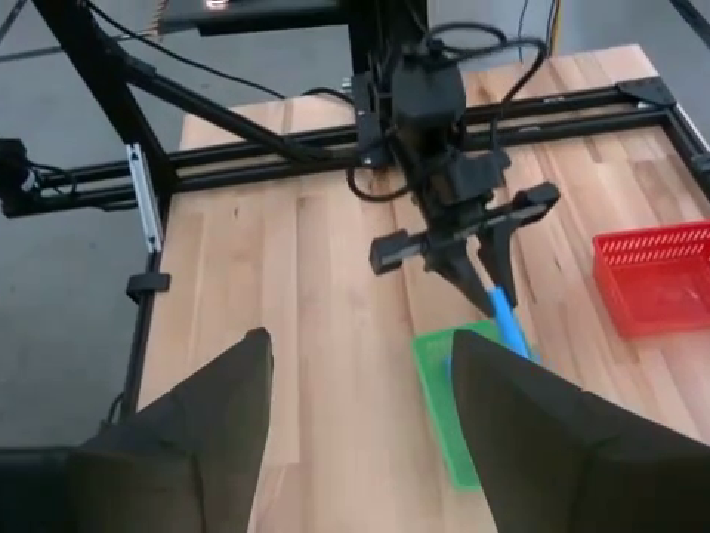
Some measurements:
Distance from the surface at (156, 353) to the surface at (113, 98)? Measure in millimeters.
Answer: 323 mm.
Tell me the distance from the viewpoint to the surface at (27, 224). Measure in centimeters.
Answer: 194.5 cm.
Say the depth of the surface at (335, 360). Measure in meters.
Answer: 0.556 m.
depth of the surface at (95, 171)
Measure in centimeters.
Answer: 74.0 cm.
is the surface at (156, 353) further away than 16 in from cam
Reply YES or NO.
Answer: YES.
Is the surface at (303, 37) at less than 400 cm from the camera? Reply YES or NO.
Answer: YES.
